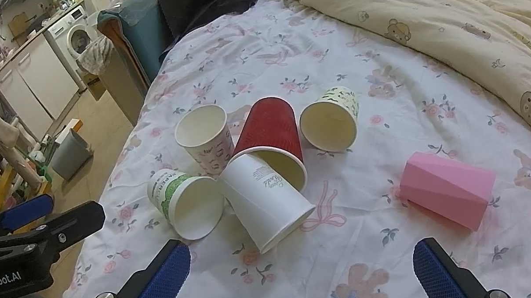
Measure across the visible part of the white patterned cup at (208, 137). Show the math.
Real size ~ 6.1 cm
Opposite edges: (190, 155), (227, 120)
Apparent size = sqrt((227 - 190)**2 + (155 - 120)**2) = 51 px
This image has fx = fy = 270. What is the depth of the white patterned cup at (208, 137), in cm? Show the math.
Depth = focal length * real size / apparent size = 270 * 6.1 / 51 = 32.3 cm
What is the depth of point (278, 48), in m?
0.53
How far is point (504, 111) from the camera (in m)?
0.32
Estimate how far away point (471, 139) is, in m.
0.31
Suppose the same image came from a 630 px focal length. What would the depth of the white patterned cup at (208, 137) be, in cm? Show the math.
Depth = focal length * real size / apparent size = 630 * 6.1 / 51 = 75.4 cm
